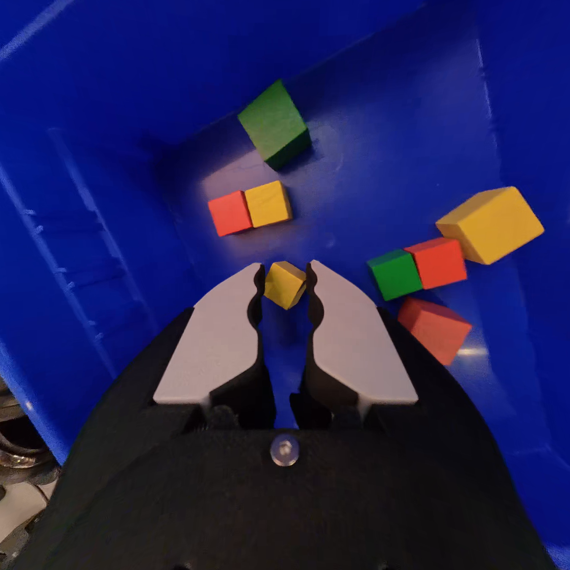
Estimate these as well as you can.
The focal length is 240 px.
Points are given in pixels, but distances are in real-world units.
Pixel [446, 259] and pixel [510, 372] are 94 mm apart.
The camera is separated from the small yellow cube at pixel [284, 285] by 134 mm.
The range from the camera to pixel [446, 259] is 117 mm.
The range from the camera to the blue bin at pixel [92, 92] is 94 mm.
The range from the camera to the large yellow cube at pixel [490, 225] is 106 mm.
